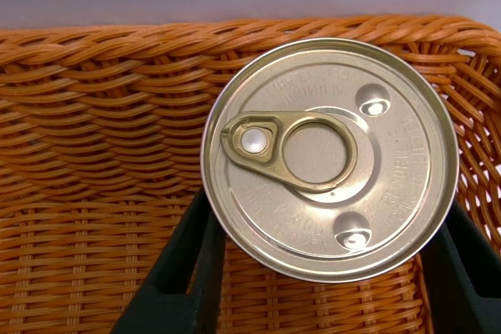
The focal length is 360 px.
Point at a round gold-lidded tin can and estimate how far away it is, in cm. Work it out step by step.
Location: (331, 162)
Endpoints: (202, 142), (457, 178)
Size in pixels = √((457 - 202)² + (178 - 142)²) = 258 px
Actual size ≈ 7.1 cm
Depth = focal length · actual size / size in pixels = 360 · 7.1 / 258 = 9.9 cm
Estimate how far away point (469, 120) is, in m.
0.16
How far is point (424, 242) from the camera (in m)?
0.09
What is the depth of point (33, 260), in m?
0.17
